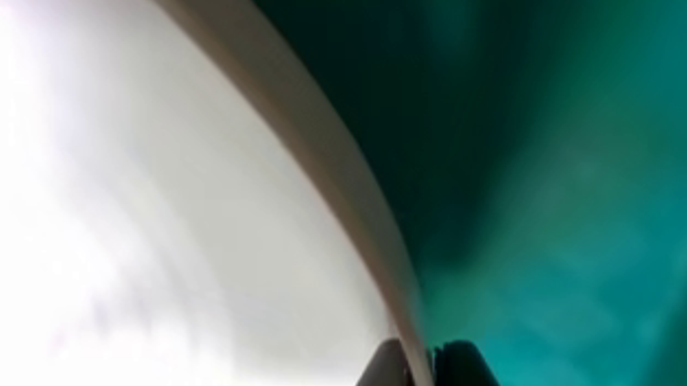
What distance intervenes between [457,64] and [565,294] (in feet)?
0.14

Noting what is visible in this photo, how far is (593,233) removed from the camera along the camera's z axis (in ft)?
0.32

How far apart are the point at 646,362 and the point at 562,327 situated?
0.02 metres

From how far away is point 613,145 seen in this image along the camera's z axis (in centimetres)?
8.8

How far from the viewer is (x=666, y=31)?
0.08m

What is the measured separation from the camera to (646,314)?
106mm

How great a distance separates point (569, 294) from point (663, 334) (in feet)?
0.06

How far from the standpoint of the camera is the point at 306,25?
84 millimetres

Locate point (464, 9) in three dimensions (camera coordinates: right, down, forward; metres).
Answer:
(0.014, -0.021, 0.079)

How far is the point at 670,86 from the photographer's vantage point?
0.265ft

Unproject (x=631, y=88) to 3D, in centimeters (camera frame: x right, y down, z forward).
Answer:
(3.5, -1.3, 8.2)

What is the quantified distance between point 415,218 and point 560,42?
3.3 centimetres

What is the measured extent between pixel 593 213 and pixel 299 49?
0.05 meters

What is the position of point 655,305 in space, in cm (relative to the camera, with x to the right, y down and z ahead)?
(4.7, 1.7, 10.5)

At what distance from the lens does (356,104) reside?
0.295 ft

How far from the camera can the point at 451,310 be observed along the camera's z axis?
111 mm

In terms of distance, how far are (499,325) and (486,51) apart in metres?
0.05

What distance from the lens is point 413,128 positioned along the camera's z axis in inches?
3.60
